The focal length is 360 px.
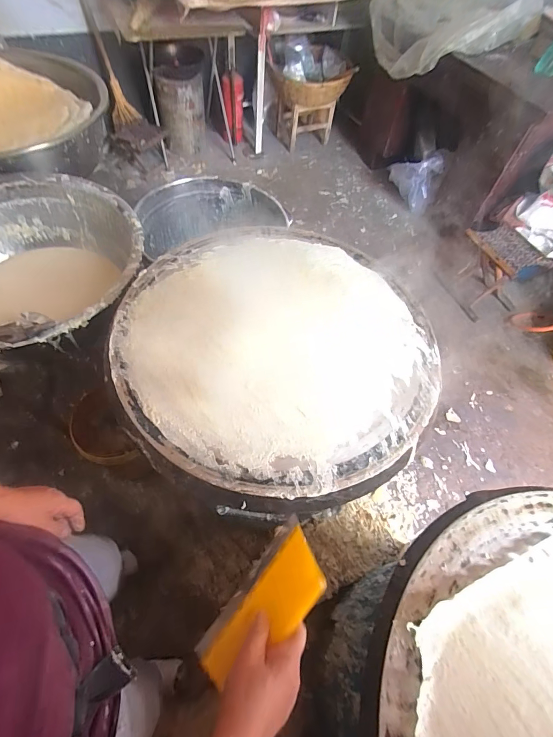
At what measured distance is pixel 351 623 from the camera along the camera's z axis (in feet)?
3.069

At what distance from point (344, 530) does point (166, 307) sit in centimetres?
79.9

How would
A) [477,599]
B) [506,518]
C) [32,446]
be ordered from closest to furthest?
[477,599] → [506,518] → [32,446]

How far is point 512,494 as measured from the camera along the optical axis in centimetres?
56.8

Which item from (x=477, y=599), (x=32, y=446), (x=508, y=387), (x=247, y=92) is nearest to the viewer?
(x=477, y=599)

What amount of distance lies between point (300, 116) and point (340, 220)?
808 millimetres

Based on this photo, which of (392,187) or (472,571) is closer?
(472,571)

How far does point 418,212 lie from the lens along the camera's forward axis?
6.660 feet

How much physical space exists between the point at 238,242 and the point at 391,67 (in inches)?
78.71

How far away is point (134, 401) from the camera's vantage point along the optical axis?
61.2cm

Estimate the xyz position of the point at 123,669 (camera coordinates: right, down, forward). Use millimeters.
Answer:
(-139, 273, 327)

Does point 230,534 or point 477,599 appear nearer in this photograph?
point 477,599

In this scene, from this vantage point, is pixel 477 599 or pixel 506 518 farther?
pixel 506 518

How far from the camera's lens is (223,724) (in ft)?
1.028

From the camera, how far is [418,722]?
40.5 centimetres

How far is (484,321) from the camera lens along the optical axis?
5.650 feet

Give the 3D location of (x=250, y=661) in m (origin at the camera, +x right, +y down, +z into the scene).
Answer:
(-0.025, 0.284, 0.348)

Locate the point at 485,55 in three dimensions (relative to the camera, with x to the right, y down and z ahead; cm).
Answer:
(117.6, -175.9, 202.2)

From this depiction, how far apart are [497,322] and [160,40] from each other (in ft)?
6.845

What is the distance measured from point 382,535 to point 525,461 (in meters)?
0.771

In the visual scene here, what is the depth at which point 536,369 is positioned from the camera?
165.8 cm

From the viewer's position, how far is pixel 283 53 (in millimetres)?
2116

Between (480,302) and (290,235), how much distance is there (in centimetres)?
129.9
